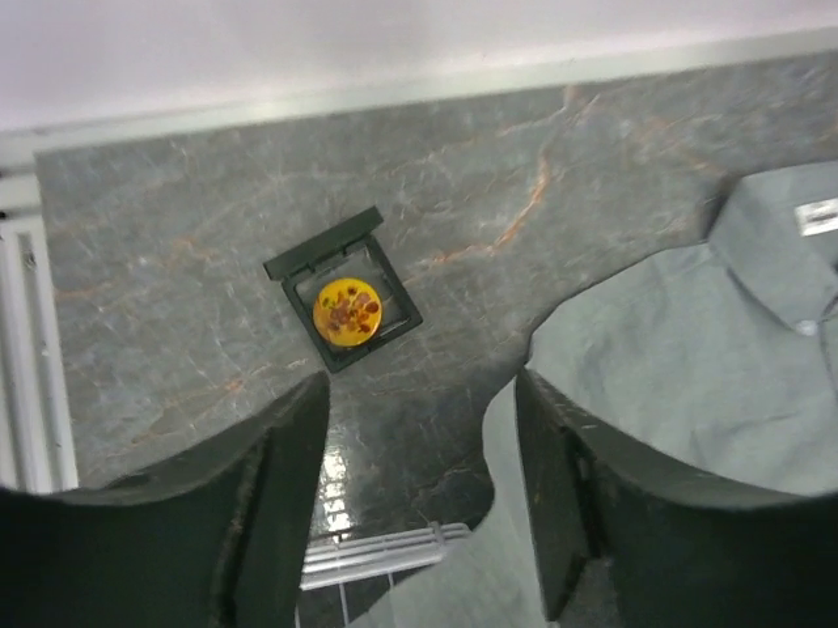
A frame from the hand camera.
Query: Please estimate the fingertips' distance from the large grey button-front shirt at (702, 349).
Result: roughly 29.9 centimetres
